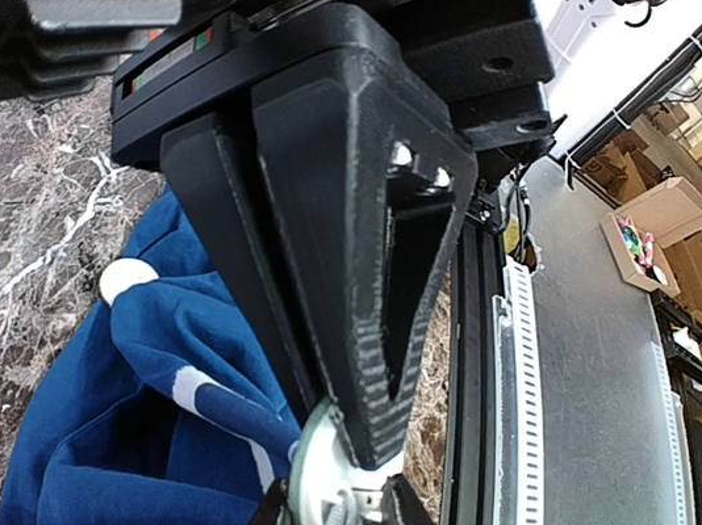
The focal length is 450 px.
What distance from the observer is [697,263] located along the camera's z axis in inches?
74.58

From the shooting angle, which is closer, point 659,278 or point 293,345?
point 293,345

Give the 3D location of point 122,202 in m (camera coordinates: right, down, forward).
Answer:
(-0.175, -0.046, 0.315)

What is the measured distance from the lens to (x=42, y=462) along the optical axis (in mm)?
186

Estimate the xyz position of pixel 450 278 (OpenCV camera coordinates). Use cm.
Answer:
(10.2, 1.7, 45.5)

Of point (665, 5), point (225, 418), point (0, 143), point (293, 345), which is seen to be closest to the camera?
point (293, 345)

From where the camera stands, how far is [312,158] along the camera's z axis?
69 millimetres

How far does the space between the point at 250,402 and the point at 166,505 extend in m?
0.053

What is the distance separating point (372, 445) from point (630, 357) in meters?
0.646

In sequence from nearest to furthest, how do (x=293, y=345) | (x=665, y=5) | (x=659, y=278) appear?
(x=293, y=345)
(x=665, y=5)
(x=659, y=278)

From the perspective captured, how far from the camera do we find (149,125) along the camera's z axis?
0.086m

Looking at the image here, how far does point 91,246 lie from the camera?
0.935 feet

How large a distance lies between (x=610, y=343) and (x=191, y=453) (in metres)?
0.574

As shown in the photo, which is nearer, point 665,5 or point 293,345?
point 293,345

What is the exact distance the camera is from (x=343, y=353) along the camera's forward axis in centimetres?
8.0

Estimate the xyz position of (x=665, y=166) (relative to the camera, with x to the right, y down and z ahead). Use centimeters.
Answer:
(280.3, -83.6, 327.5)

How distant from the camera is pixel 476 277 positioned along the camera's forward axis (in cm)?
47.7

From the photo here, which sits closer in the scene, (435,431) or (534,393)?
(435,431)

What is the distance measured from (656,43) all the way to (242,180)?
0.780 metres

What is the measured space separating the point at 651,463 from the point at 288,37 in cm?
66.9

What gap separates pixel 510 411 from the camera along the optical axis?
0.400 meters

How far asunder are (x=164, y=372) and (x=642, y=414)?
621 mm

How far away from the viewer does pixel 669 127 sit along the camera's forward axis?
13.640 ft
